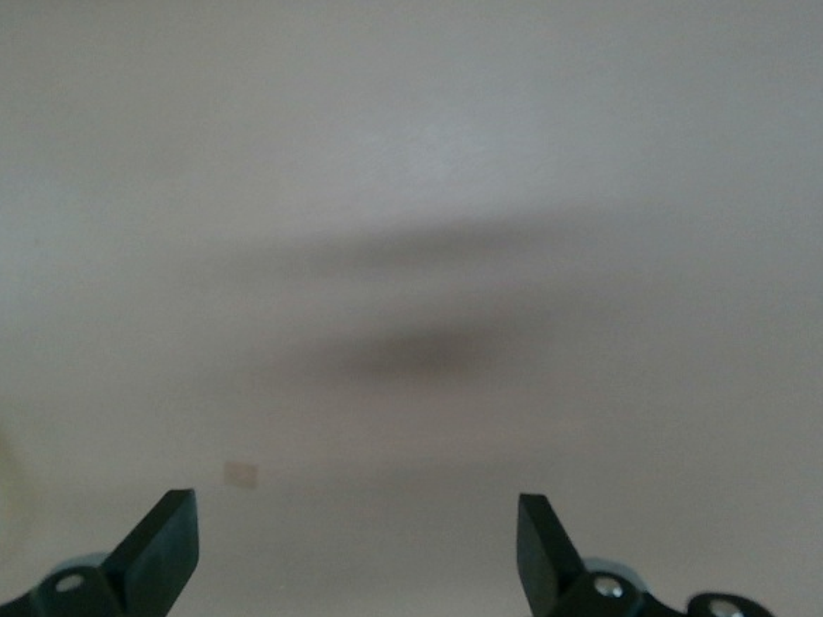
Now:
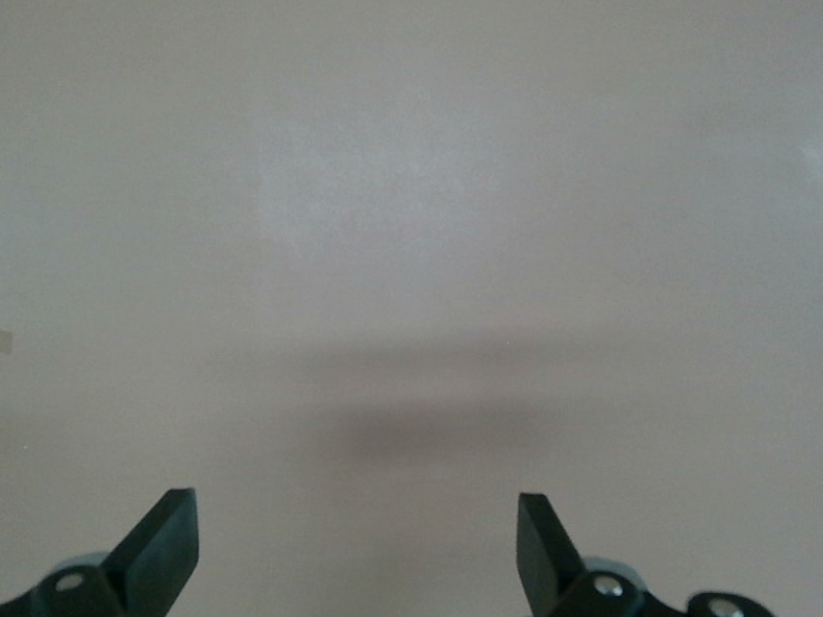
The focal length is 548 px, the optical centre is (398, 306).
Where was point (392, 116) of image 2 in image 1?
[728, 163]
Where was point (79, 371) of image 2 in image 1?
[339, 504]
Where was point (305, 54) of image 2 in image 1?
[608, 92]
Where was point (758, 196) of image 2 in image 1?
out of view
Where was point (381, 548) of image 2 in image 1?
out of view
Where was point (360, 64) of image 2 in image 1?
[683, 97]
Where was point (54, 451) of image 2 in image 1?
[316, 592]
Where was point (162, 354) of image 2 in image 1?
[438, 479]
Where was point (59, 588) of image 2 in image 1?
on the gripper
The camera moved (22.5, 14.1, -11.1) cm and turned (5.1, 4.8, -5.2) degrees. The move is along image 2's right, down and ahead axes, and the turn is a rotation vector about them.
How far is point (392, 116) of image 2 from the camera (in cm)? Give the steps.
Same point in image 1: (728, 163)
Lens distortion: small
Without the rotation = (728, 163) rotated by (-5.1, -4.8, 5.2) degrees = (672, 246)
Disparity in x = 672 - 392 = 280 px
Pixels from centre = 672 - 398 = 274 px
Depth = (focal length · move right - pixels from centre · move ahead) / disparity = (548 · 22.5 - 274 · (-11.1)) / 280 = (12330 - (-3041.4)) / 280 = 15371.4 / 280 = 54.9 cm
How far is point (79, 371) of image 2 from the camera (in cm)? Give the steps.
Same point in image 1: (339, 504)
Lens distortion: small
Without the rotation = (339, 504) rotated by (-5.1, -4.8, 5.2) degrees = (268, 556)
Disparity in x = 268 - 79 = 189 px
Pixels from centre = 268 - 398 = -130 px
Depth = (focal length · move right - pixels from centre · move ahead) / disparity = (548 · 22.5 - (-130) · (-11.1)) / 189 = (12330 - 1443) / 189 = 10887 / 189 = 57.6 cm
